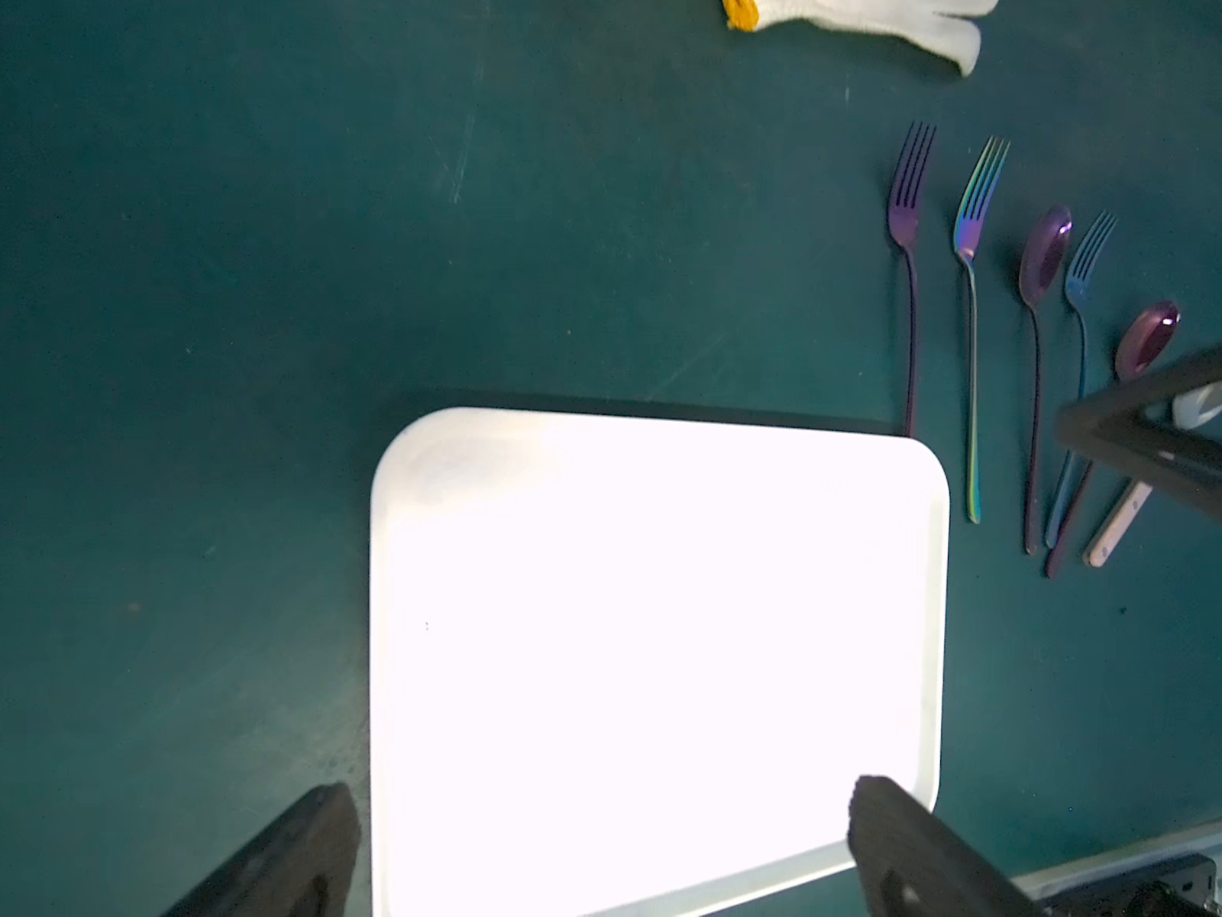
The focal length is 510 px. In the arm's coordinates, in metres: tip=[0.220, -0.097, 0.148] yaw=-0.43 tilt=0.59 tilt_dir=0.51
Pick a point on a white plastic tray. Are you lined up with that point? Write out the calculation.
White plastic tray: pixel (656, 600)
Spot straight below the gripper: (490, 618)
Gap right in the picture ~ 0.078 m
Gap up in the picture ~ 0.002 m
Picture right, in the arm's axes = (cos(yaw), sin(yaw)) = (cos(-0.43), sin(-0.43)) = (0.909, -0.417)
Picture up, in the arm's axes = (-sin(yaw), cos(yaw)) = (0.417, 0.909)
Move = gap right * picture right + gap up * picture up = 0.078 * (0.909, -0.417) + 0.002 * (0.417, 0.909) = (0.072, -0.031) m
Target = tip + move = (0.220, -0.097) + (0.072, -0.031) = (0.292, -0.128) m
Length of the move = sqrt(0.072**2 + (-0.031)**2) = 0.078 m
Lined up (within 0.02 m)? 0.078 >= 0.02, so no
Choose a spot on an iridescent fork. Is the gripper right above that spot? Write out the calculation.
Iridescent fork: pixel (992, 157)
Spot straight below the gripper: (490, 618)
Gap right in the picture ~ 0.299 m
Gap up in the picture ~ 0.238 m
Picture right, in the arm's axes = (cos(yaw), sin(yaw)) = (cos(-0.43), sin(-0.43)) = (0.909, -0.417)
Picture up, in the arm's axes = (-sin(yaw), cos(yaw)) = (0.417, 0.909)
Move = gap right * picture right + gap up * picture up = 0.299 * (0.909, -0.417) + 0.238 * (0.417, 0.909) = (0.371, 0.092) m
Target = tip + move = (0.220, -0.097) + (0.371, 0.092) = (0.591, -0.005) m
Length of the move = sqrt(0.371**2 + 0.092**2) = 0.382 m
Lined up (within 0.02 m)? 0.382 >= 0.02, so no
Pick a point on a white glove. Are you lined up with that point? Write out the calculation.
White glove: pixel (942, 33)
Spot straight below the gripper: (490, 618)
Gap right in the picture ~ 0.243 m
Gap up in the picture ~ 0.285 m
Picture right, in the arm's axes = (cos(yaw), sin(yaw)) = (cos(-0.43), sin(-0.43)) = (0.909, -0.417)
Picture up, in the arm's axes = (-sin(yaw), cos(yaw)) = (0.417, 0.909)
Move = gap right * picture right + gap up * picture up = 0.243 * (0.909, -0.417) + 0.285 * (0.417, 0.909) = (0.340, 0.158) m
Target = tip + move = (0.220, -0.097) + (0.340, 0.158) = (0.560, 0.061) m
Length of the move = sqrt(0.340**2 + 0.158**2) = 0.375 m
Lined up (within 0.02 m)? 0.375 >= 0.02, so no
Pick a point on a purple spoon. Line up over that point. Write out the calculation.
Purple spoon: pixel (1043, 256)
Spot straight below the gripper: (490, 618)
Gap right in the picture ~ 0.340 m
Gap up in the picture ~ 0.188 m
Picture right, in the arm's axes = (cos(yaw), sin(yaw)) = (cos(-0.43), sin(-0.43)) = (0.909, -0.417)
Picture up, in the arm's axes = (-sin(yaw), cos(yaw)) = (0.417, 0.909)
Move = gap right * picture right + gap up * picture up = 0.340 * (0.909, -0.417) + 0.188 * (0.417, 0.909) = (0.387, 0.029) m
Target = tip + move = (0.220, -0.097) + (0.387, 0.029) = (0.607, -0.068) m
Length of the move = sqrt(0.387**2 + 0.029**2) = 0.388 m
Lined up to begin with (within 0.02 m)? 0.388 >= 0.02, so no
